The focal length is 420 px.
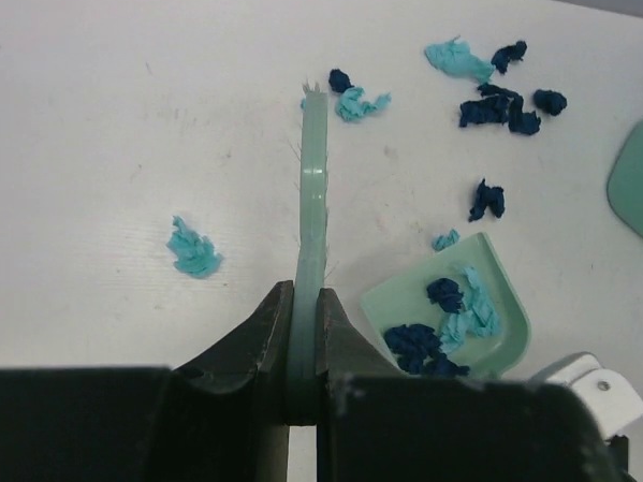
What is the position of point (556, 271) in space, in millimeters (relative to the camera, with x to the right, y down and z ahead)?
(306, 39, 546)

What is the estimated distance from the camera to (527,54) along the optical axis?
1.911ft

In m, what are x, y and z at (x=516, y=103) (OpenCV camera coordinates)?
(0.252, -0.177, 0.543)

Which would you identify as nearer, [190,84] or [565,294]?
[190,84]

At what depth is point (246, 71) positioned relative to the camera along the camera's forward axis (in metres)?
0.497

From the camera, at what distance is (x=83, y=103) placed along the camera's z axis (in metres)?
0.454

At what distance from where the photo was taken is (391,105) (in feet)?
1.735

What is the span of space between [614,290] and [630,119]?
0.822 feet

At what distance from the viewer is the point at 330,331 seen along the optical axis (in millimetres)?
96

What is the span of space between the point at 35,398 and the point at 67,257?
0.464 metres

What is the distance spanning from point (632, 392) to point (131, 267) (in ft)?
1.430

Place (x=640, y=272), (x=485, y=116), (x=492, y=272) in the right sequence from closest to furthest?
(x=492, y=272), (x=485, y=116), (x=640, y=272)

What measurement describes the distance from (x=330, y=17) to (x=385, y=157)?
0.623 ft

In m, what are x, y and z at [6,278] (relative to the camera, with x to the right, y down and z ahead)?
(-0.314, 0.038, 0.416)

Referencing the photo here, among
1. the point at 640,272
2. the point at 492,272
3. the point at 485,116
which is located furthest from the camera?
the point at 640,272

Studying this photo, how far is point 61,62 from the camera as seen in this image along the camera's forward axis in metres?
0.455

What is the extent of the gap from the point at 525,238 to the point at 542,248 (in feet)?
0.090

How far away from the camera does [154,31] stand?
0.481 meters

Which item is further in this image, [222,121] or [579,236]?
[579,236]

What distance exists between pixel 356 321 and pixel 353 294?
31 millimetres

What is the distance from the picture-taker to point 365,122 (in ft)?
1.702

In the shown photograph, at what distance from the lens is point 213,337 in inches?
17.64

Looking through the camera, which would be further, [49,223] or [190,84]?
[190,84]
